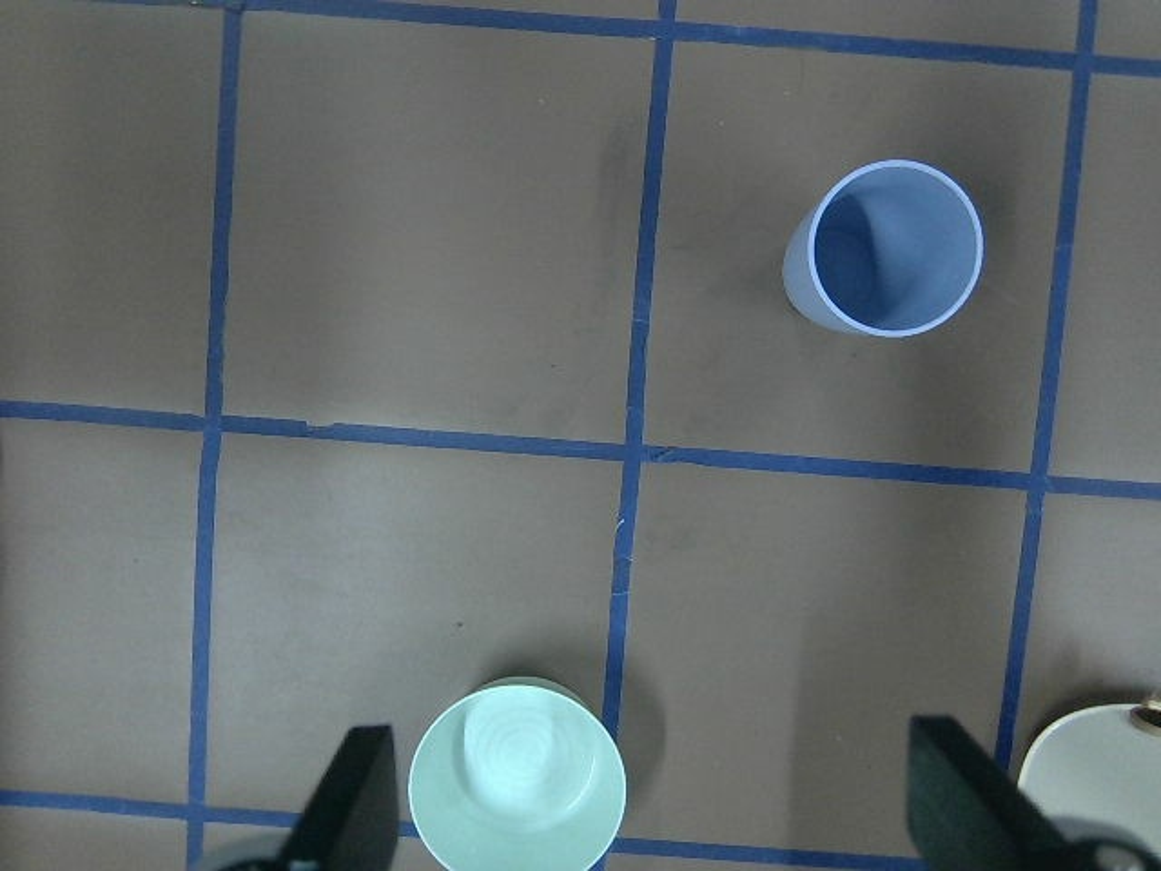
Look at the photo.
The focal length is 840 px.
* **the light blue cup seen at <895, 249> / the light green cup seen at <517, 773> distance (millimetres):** 367
